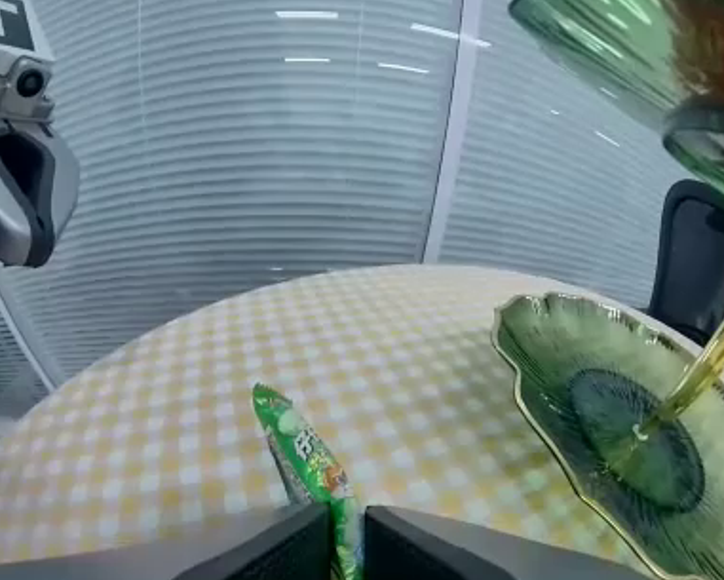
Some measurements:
### Say the depth of the green packet. I need it in cm. Roughly is fine. Just the number. Write "not visible" for anything that's not in the picture.
11

### Distance to point (194,128) exceeds distance to the tabletop near (156,386) by how much (cm)? Roughly is fine. Just the number. Write "not visible" for anything that's not in the picture.
30

